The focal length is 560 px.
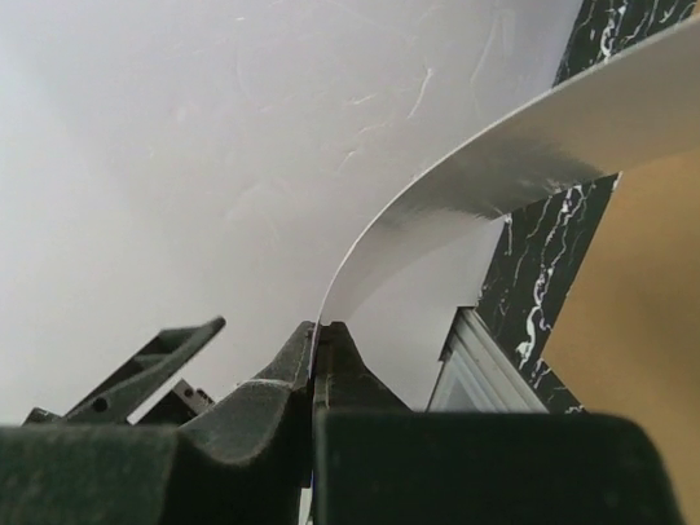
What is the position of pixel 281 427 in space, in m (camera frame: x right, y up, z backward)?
(-0.010, -0.023, -0.078)

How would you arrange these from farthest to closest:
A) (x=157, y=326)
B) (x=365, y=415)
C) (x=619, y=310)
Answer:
1. (x=157, y=326)
2. (x=619, y=310)
3. (x=365, y=415)

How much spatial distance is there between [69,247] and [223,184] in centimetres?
17.8

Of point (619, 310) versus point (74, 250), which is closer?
point (619, 310)

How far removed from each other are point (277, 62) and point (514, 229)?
33.2cm

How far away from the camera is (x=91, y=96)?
21.05 inches

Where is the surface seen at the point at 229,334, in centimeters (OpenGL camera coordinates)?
(-15.1, -9.0, -70.1)

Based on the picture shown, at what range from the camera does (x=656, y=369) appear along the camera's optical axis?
461 mm

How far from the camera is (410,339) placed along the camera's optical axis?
2.557 ft

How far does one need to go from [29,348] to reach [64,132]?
0.264 m

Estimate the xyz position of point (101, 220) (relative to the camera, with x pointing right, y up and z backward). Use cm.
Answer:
(-26.4, 4.5, -59.4)

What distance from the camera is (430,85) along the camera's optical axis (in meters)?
0.611

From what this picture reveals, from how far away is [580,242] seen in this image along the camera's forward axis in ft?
1.850

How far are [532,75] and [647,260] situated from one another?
0.264m

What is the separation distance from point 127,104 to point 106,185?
0.290 ft

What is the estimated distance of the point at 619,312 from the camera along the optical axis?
50.4cm

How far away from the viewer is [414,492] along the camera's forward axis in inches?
1.22

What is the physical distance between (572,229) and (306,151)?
292 mm

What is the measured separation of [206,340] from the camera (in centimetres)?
31.2

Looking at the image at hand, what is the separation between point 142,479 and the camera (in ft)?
0.103

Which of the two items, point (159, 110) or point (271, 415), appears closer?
point (271, 415)

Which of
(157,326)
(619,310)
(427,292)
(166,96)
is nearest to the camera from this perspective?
(619,310)

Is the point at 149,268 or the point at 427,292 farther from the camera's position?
the point at 427,292
